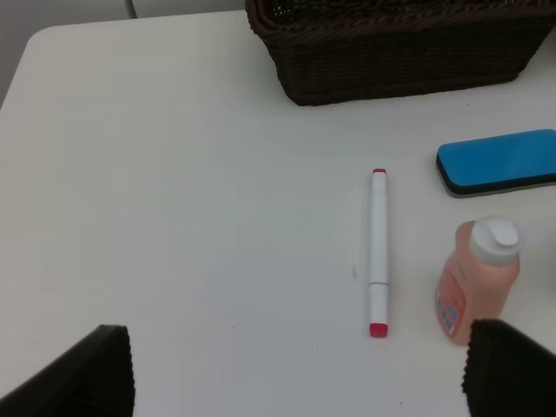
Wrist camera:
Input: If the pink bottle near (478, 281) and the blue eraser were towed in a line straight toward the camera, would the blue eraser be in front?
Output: No
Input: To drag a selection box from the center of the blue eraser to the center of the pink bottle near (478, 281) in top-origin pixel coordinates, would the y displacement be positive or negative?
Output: Positive
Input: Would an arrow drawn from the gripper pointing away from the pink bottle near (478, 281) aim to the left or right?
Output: Left
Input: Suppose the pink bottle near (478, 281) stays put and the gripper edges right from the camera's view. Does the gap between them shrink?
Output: Yes
